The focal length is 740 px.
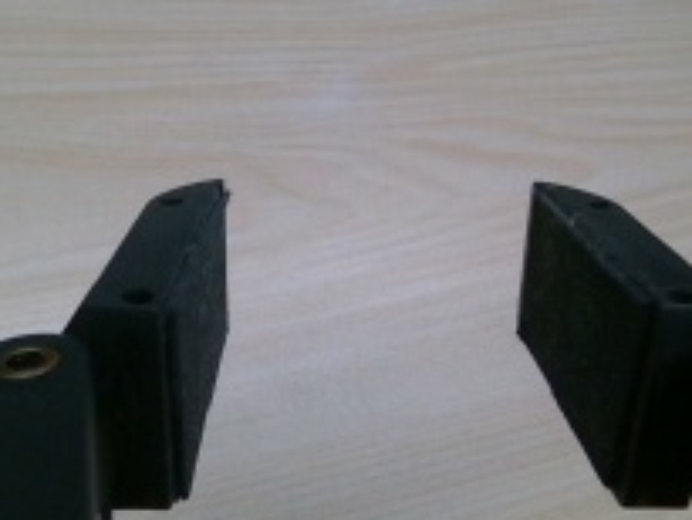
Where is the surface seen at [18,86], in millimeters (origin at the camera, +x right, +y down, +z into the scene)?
(-102, -54, 225)

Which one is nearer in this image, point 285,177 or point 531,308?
point 531,308

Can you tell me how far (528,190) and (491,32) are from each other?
0.277 feet

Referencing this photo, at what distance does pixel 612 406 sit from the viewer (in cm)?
8.8

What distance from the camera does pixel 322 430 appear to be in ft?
0.609

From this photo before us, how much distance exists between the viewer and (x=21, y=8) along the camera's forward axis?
0.245m

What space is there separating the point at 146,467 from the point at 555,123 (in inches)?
9.04

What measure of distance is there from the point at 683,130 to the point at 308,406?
7.79 inches

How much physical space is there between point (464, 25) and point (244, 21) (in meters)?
0.091

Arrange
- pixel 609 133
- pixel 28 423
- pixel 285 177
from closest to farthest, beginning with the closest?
1. pixel 28 423
2. pixel 285 177
3. pixel 609 133

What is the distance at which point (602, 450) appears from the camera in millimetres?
91

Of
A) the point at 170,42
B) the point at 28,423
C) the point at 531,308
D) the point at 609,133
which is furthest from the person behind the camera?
the point at 609,133

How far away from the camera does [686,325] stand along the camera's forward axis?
79 millimetres

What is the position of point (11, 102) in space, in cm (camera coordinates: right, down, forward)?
(-10.3, -4.8, 22.1)

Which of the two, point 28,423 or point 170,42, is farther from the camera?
point 170,42

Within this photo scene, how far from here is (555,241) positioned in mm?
103

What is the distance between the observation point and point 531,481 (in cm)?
19.2

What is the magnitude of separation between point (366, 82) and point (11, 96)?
11.8cm

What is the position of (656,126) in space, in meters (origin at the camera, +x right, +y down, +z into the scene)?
(0.122, -0.053, 0.289)

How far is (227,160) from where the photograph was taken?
0.228 meters

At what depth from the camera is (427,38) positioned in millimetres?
286

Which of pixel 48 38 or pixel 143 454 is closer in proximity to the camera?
pixel 143 454
